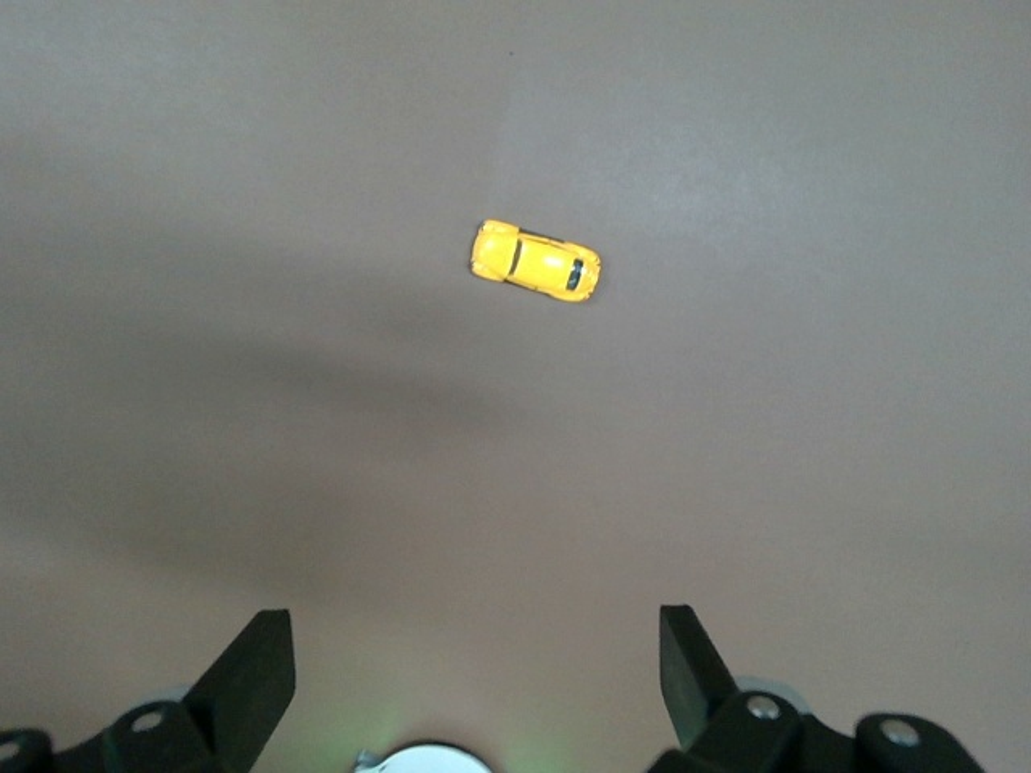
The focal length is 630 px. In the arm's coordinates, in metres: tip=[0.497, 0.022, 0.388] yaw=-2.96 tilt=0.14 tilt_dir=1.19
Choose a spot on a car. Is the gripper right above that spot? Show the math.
Car: pixel (537, 263)
Going straight down, the gripper lands at: (535, 351)
Gap right in the image ~ 0.003 m
Gap up in the image ~ 0.078 m
Image right, in the arm's axes = (cos(yaw), sin(yaw)) = (cos(-2.96), sin(-2.96)) = (-0.984, -0.181)
Image up, in the arm's axes = (-sin(yaw), cos(yaw)) = (0.181, -0.984)
Move = gap right * image right + gap up * image up = 0.003 * (-0.984, -0.181) + 0.078 * (0.181, -0.984) = (0.011, -0.077) m
Target = tip + move = (0.497, 0.022) + (0.011, -0.077) = (0.508, -0.055) m
Length of the move = sqrt(0.011**2 + (-0.077)**2) = 0.078 m
Lined up (within 0.02 m)? 0.078 >= 0.02, so no
